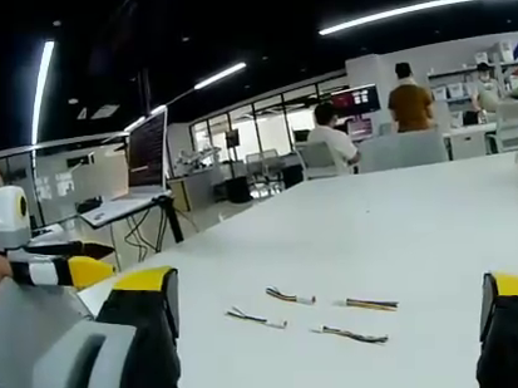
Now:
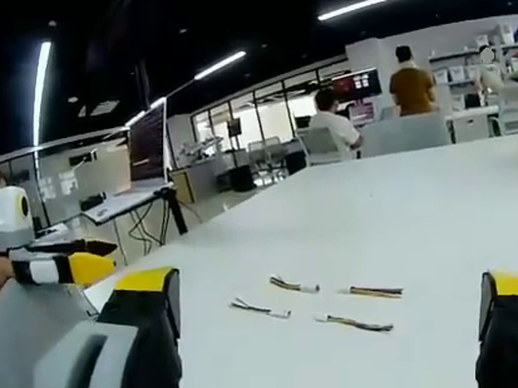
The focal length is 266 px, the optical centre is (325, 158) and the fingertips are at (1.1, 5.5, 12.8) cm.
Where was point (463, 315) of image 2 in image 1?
[461, 328]
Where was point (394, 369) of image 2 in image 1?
[390, 379]
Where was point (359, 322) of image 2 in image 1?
[355, 333]
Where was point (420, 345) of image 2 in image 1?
[416, 356]
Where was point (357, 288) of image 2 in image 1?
[353, 300]
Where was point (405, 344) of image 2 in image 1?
[402, 356]
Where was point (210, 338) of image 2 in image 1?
[206, 346]
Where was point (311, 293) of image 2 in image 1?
[307, 304]
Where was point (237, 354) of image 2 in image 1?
[233, 362]
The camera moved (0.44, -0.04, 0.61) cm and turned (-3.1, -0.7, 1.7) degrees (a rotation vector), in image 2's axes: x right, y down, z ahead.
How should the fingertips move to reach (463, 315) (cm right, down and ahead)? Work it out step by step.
Same point in image 1: (461, 328)
Lens distortion: too large to triangulate
Depth: about 21.0 cm
Right of the camera: about 14.2 cm
Down from the camera: about 16.1 cm
Offset = (right, down, depth) - fingertips = (14.2, 16.1, 21.0) - (1.1, 5.5, 12.8) = (13.1, 10.6, 8.2) cm
Would closing now pinch that exact spot? no
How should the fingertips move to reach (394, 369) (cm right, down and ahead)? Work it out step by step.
Same point in image 1: (390, 379)
Lens distortion: too large to triangulate
Depth: about 17.3 cm
Right of the camera: about 6.1 cm
Down from the camera: about 18.5 cm
Offset = (right, down, depth) - fingertips = (6.1, 18.5, 17.3) - (1.1, 5.5, 12.8) = (5.0, 13.0, 4.5) cm
Would closing now pinch that exact spot? no
